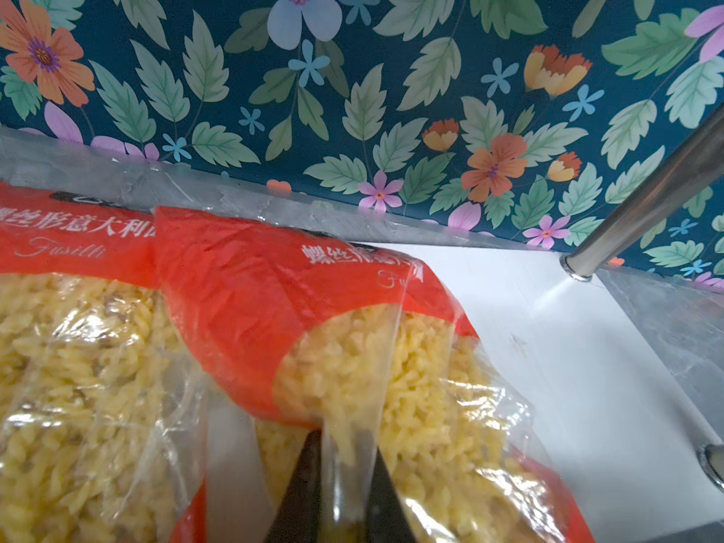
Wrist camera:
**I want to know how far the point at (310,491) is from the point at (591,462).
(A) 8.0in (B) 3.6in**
(A) 8.0in

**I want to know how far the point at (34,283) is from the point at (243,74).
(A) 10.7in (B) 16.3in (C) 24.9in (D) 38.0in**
(A) 10.7in

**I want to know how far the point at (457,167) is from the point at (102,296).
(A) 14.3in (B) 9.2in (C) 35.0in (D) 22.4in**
(A) 14.3in

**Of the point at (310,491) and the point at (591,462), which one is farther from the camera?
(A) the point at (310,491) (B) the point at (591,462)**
(B) the point at (591,462)

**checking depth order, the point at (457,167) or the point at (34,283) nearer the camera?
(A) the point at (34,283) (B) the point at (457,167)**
(A) the point at (34,283)

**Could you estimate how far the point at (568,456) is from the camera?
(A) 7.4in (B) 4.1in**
(A) 7.4in

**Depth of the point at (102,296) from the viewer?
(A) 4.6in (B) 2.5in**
(A) 4.6in

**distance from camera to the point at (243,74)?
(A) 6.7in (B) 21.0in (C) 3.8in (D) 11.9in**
(D) 11.9in

